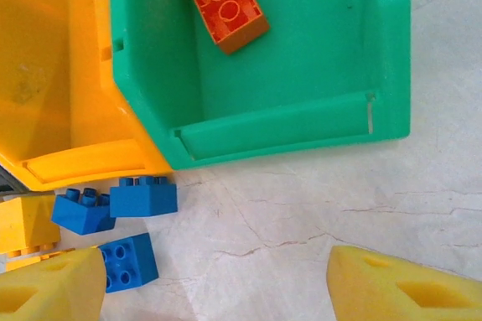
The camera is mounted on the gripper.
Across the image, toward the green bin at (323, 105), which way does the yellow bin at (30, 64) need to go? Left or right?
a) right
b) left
a)
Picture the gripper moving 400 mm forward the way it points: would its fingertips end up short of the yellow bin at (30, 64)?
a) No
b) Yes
a)
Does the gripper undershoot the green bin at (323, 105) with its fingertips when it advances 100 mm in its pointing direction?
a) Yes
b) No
b)
